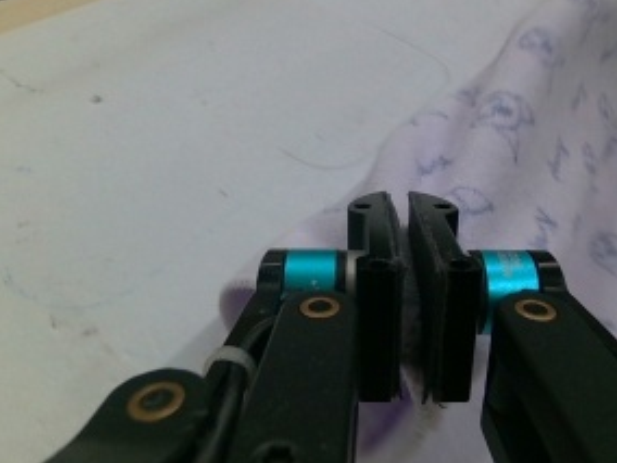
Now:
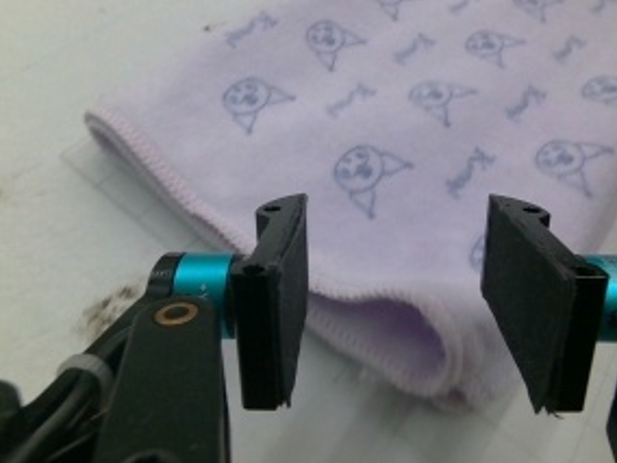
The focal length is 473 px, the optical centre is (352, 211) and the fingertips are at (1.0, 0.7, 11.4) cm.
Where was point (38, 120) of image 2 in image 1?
[175, 349]
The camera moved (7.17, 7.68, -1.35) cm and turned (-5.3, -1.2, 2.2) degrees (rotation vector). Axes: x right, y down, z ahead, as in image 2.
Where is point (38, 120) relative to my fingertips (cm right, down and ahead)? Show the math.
Same point in image 1: (175, 349)
Lens distortion: small
With the camera's turn undone = (175, 349) rotated by (5.3, 1.2, -2.2) degrees = (194, 308)
Parallax in y = 308 - 120 = 188 px
Pixels from centre = 308 - 211 = 97 px
Depth = (focal length * move down - pixels from centre * move ahead) / parallax = (473 * 7.68 - 97 * (-1.35)) / 188 = (3632.64 - (-130.95)) / 188 = 3763.59 / 188 = 20.0 cm
Right of the camera = (x - centre x) * depth / focal length = (38 - 352) * 20.0 / 473 = -13.3 cm
Down from the camera = (y - centre y) * depth / focal length = (120 - 211) * 20.0 / 473 = -3.8 cm
From the fingertips = (right, down, depth) - fingertips = (-13.3, -3.8, 20.0) - (1.0, 0.7, 11.4) = (-14.3, -4.5, 8.6) cm
Between the fingers? no
